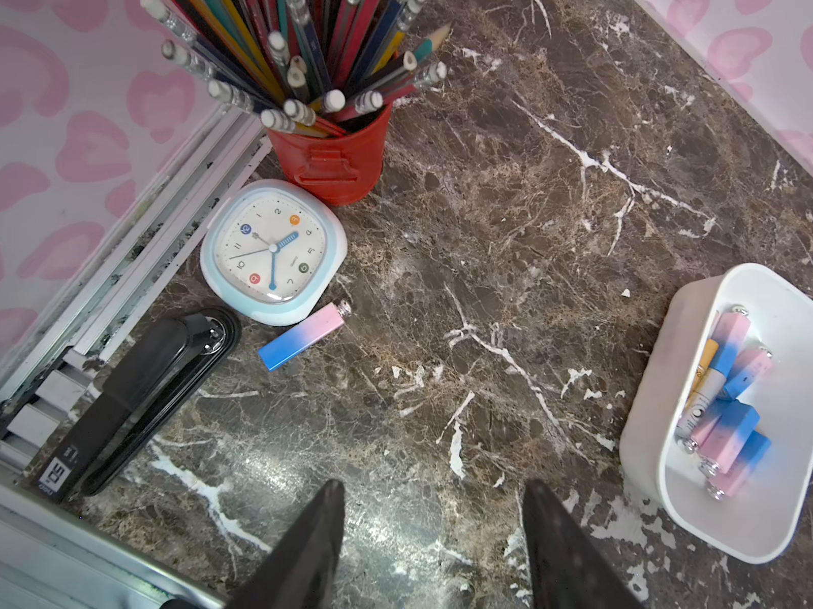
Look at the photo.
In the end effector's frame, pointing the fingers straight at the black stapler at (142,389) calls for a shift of 19.0 cm to the left and 5.9 cm down.
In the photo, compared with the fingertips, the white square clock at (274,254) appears higher.
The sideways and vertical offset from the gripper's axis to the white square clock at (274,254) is 12.4 cm to the left and 0.1 cm up.
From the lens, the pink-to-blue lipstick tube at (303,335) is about 28.0 cm away.
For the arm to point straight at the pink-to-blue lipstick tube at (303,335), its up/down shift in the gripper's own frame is 6.0 cm down.
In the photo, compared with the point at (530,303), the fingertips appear lower.
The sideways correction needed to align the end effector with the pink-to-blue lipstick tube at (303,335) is 10.8 cm to the left.
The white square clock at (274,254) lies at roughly 26.4 cm from the camera.
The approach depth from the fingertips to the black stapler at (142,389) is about 11.2 cm.
